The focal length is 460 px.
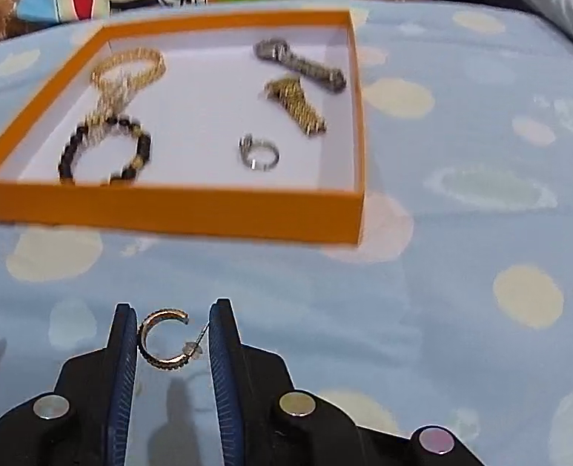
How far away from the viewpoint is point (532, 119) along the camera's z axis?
0.868 feet

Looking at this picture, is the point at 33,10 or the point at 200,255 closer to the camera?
the point at 200,255

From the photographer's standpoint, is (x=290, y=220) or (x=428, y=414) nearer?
(x=428, y=414)

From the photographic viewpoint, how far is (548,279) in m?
0.186

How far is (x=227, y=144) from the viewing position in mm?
262

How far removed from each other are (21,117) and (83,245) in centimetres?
11.0

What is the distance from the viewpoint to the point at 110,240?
0.705ft

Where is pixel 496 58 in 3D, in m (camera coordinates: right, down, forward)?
(0.173, -0.130, 0.320)

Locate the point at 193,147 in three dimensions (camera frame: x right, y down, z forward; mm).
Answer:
(-54, -50, 263)

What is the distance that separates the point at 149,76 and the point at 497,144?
24.6 centimetres

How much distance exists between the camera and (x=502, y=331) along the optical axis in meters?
0.172

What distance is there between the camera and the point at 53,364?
169 millimetres

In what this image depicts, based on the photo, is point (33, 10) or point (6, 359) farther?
point (33, 10)

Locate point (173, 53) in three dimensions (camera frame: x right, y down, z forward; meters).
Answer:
(-0.089, -0.148, 0.350)

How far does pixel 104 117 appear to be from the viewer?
0.899ft

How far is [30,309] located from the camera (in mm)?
188

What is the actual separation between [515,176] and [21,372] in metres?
0.262

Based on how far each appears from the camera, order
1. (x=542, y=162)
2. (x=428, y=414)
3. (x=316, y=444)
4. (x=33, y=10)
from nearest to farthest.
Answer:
1. (x=316, y=444)
2. (x=428, y=414)
3. (x=542, y=162)
4. (x=33, y=10)

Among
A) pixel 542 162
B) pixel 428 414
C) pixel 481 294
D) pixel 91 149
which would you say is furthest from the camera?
pixel 91 149

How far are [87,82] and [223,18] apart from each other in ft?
0.393

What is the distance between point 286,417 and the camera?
0.259ft

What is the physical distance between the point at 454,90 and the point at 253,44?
0.161 metres

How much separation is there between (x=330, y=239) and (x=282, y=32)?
8.18 inches
